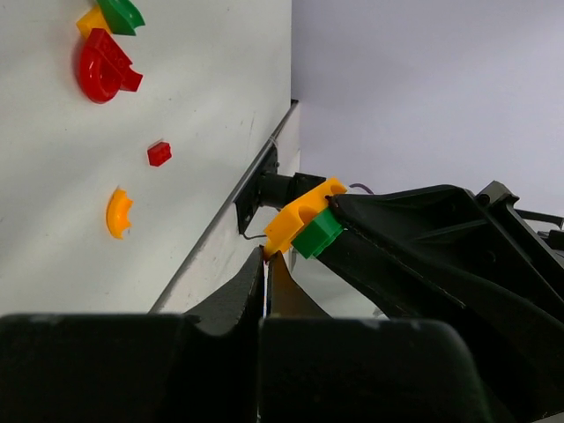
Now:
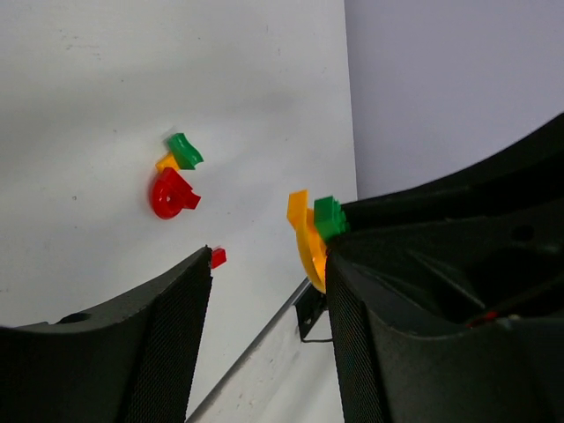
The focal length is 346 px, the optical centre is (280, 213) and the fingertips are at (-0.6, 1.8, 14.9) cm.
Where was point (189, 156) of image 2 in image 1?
[127, 15]
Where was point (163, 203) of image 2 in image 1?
[95, 80]
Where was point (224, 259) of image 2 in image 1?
[169, 155]
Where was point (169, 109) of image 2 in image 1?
out of view
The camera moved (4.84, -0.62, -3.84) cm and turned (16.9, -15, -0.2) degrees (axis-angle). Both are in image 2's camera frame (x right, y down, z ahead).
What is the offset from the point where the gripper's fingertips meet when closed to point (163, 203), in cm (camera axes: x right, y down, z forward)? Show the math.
Same point in image 1: (95, 80)
Lens distortion: small
With the camera's turn undone = (95, 80) rotated by (-16.9, 15, 0.2) degrees = (207, 195)
Shift in x = 207 − 163 = 44 px
Pixels from centre = 207 − 280 = -73 px
Depth = (focal length × move right − pixels from centre × move ahead) / shift = (346 × 4.84 − (-73) × (-3.84)) / 44 = (1674.64 − 280.32) / 44 = 1394.32 / 44 = 31.7 cm
Right of the camera = (x − centre x) × depth / focal length = (163 − 280) × 31.7 / 346 = -10.7 cm
Down from the camera = (y − centre y) × depth / focal length = (203 − 213) × 31.7 / 346 = -0.9 cm
Offset = (right, down, depth) − fingertips = (-10.7, -0.9, 31.7) − (-0.6, 1.8, 14.9) = (-10.1, -2.7, 16.8) cm
Between the fingers? no
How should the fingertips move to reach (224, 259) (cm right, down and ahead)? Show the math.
Same point in image 1: (169, 155)
Lens distortion: small
With the camera's turn undone = (169, 155) rotated by (-16.9, 15, 0.2) degrees = (264, 259)
Shift in x = 264 − 224 = 40 px
Pixels from centre = 264 − 280 = -16 px
Depth = (focal length × move right − pixels from centre × move ahead) / shift = (346 × 4.84 − (-16) × (-3.84)) / 40 = (1674.64 − 61.44) / 40 = 1613.2 / 40 = 40.3 cm
Right of the camera = (x − centre x) × depth / focal length = (224 − 280) × 40.3 / 346 = -6.5 cm
Down from the camera = (y − centre y) × depth / focal length = (259 − 213) × 40.3 / 346 = 5.4 cm
Offset = (right, down, depth) − fingertips = (-6.5, 5.4, 40.3) − (-0.6, 1.8, 14.9) = (-5.9, 3.6, 25.4) cm
Between the fingers? no
